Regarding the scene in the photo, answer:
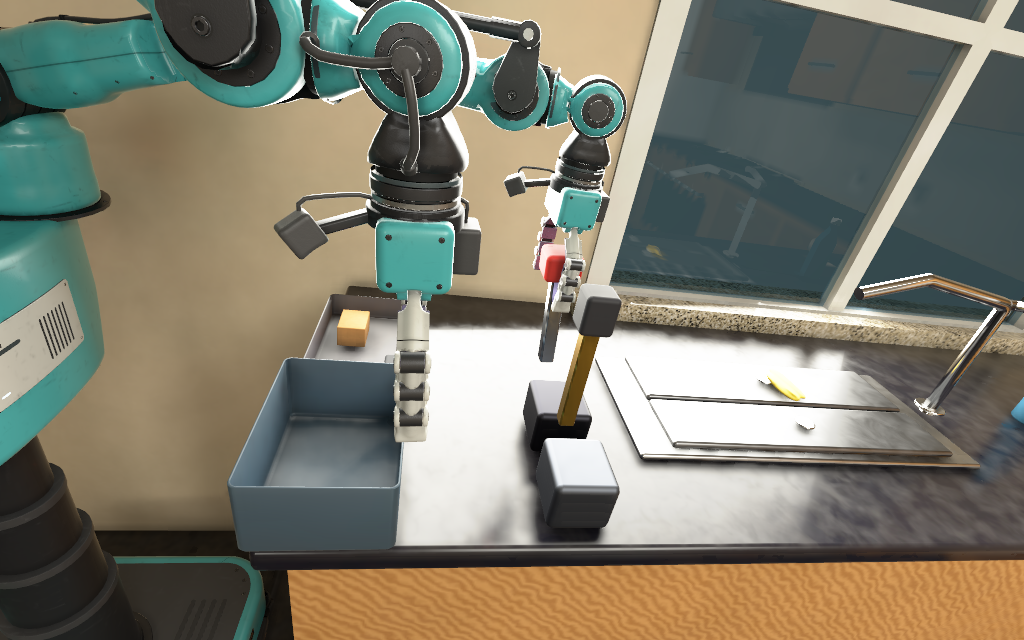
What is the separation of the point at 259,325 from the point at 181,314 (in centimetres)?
17.0

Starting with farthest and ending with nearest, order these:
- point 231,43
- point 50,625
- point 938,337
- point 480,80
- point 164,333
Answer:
point 938,337 → point 164,333 → point 50,625 → point 480,80 → point 231,43

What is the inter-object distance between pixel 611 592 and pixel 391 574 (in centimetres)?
34.7

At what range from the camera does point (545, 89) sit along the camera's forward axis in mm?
559

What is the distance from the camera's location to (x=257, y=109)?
3.132ft

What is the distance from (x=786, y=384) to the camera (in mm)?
1003

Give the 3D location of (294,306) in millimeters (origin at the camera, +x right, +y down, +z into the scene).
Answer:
(-524, -33, 1175)

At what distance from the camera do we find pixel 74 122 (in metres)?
0.93

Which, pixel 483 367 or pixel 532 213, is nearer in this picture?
pixel 483 367

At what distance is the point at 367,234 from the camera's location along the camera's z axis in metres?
1.11

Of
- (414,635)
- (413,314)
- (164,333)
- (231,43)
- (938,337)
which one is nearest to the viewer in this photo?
(231,43)

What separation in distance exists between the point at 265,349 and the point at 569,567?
2.992ft

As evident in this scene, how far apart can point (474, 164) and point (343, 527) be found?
76.8 centimetres

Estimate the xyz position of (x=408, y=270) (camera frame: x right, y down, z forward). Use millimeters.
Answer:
(-70, -33, 328)

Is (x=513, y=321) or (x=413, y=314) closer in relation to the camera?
(x=413, y=314)

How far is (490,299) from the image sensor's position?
1222 millimetres

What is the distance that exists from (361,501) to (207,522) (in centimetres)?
129.9

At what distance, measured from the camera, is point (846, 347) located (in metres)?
1.32

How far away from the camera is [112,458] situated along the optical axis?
133.8cm

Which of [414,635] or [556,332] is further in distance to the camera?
[414,635]

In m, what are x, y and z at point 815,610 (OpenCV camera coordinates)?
(0.551, 0.527, 0.885)

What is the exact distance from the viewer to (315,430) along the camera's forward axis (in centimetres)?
74.4

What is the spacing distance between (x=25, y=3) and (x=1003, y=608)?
7.004 feet
